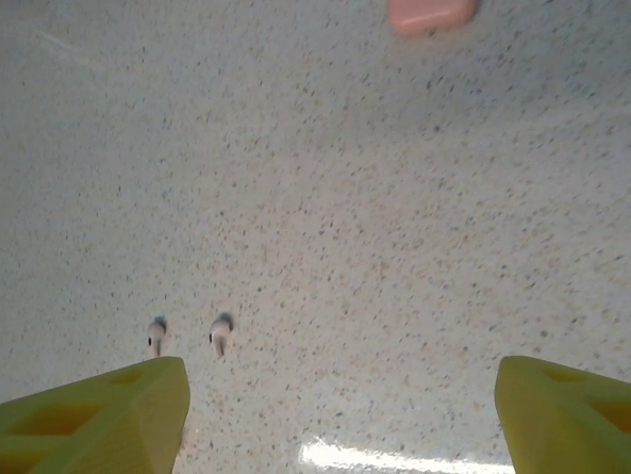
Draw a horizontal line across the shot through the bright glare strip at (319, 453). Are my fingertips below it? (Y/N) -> N
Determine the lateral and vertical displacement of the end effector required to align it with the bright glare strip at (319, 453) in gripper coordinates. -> left: 13mm, down: 210mm
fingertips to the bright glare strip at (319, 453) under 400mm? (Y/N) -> Y
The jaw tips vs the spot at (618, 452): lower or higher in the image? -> higher
